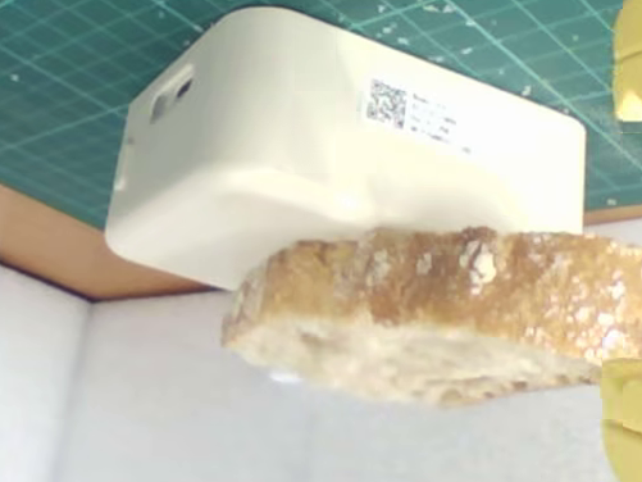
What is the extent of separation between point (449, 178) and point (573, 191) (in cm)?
5.2

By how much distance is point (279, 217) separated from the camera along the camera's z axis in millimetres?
306

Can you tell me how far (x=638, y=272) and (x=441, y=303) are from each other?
0.05m

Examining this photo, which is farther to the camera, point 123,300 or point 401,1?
point 123,300

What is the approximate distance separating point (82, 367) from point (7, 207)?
17.4 cm

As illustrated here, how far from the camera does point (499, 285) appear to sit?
27.8 cm

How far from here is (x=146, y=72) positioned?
34.9 centimetres

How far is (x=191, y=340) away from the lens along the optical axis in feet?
2.01

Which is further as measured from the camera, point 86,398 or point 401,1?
point 86,398

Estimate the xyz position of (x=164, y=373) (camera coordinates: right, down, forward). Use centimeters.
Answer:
(-9.8, 8.7, 61.4)

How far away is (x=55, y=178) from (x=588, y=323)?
279 mm

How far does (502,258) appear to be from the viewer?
0.28 m

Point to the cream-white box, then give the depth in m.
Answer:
(322,136), 0.297 m

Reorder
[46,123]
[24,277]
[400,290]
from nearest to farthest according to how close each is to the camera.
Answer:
[400,290] < [46,123] < [24,277]

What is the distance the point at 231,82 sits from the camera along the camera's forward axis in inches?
11.61

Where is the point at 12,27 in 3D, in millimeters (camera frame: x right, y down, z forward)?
(-108, -77, 328)

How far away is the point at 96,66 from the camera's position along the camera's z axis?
348 mm

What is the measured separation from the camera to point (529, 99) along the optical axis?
343 millimetres
